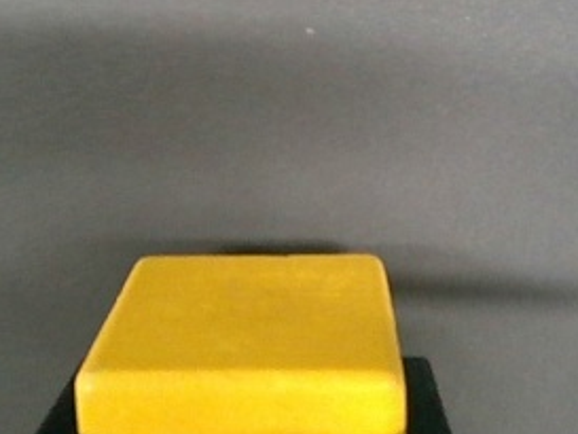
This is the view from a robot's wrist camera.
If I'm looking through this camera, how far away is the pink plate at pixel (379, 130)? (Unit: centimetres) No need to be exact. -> not in the image
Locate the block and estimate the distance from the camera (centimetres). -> (240, 426), 13 cm
